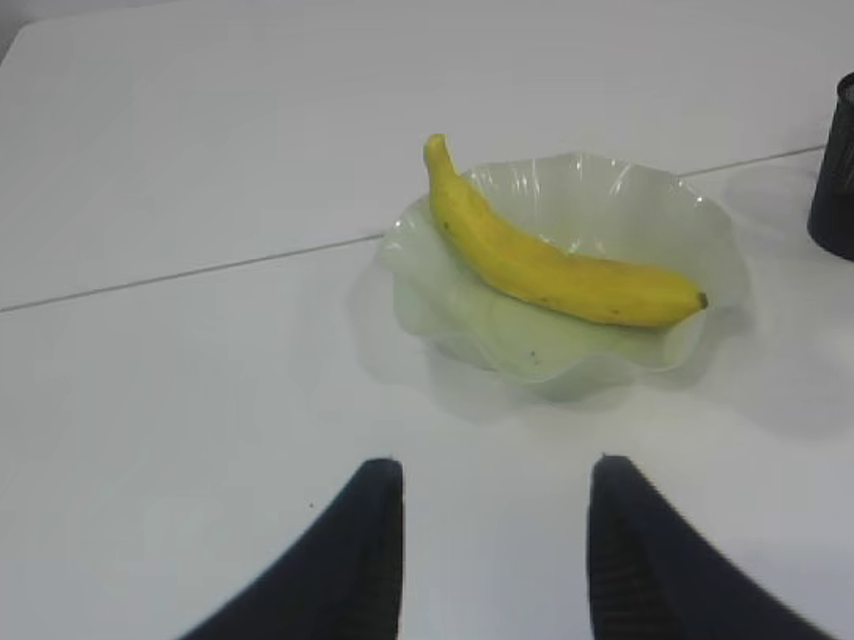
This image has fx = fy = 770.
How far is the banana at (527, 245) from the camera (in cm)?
49.7
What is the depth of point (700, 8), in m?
0.862
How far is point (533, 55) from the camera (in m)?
0.805
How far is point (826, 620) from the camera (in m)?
0.341
